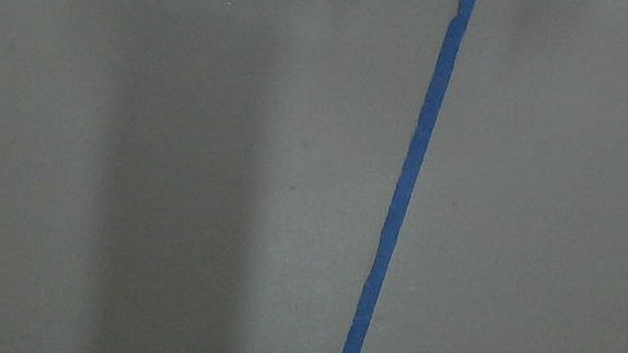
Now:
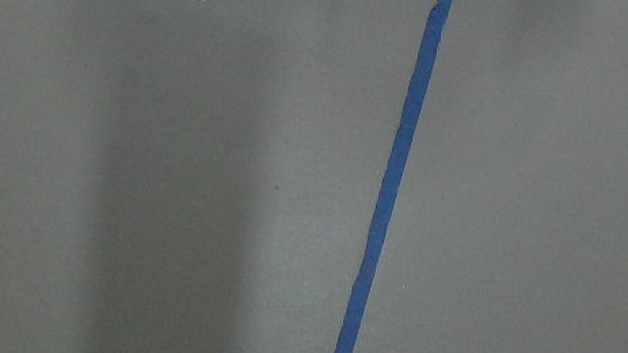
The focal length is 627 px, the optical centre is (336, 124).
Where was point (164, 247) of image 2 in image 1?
[181, 242]
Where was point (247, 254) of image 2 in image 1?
[262, 251]
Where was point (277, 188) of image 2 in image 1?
[293, 188]
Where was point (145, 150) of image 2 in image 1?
[167, 146]
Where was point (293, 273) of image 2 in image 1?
[306, 271]
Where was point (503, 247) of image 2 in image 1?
[511, 254]
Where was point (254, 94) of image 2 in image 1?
[275, 96]
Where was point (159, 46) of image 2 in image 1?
[184, 46]
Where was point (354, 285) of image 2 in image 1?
[365, 285]
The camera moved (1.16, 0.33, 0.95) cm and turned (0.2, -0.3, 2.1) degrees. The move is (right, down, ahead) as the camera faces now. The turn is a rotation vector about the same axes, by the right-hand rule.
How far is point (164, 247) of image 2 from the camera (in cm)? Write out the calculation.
Match in image 1: (181, 242)
Lens distortion: small
Corrected for the turn = (181, 242) rotated by (-0.2, 0.3, -2.1) degrees = (189, 250)
Disparity in x = 189 - 164 = 25 px
Pixels from centre = 189 - 336 = -147 px
Depth = (focal length * move right - pixels from centre * move ahead) / disparity = (627 * 1.16 - (-147) * 0.95) / 25 = (727.32 - (-139.65)) / 25 = 866.97 / 25 = 34.7 cm
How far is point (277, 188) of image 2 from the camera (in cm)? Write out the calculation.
Match in image 1: (293, 188)
Lens distortion: small
Corrected for the turn = (293, 188) rotated by (-0.2, 0.3, -2.1) degrees = (299, 192)
Disparity in x = 299 - 277 = 22 px
Pixels from centre = 299 - 336 = -37 px
Depth = (focal length * move right - pixels from centre * move ahead) / disparity = (627 * 1.16 - (-37) * 0.95) / 22 = (727.32 - (-35.15)) / 22 = 762.47 / 22 = 34.7 cm
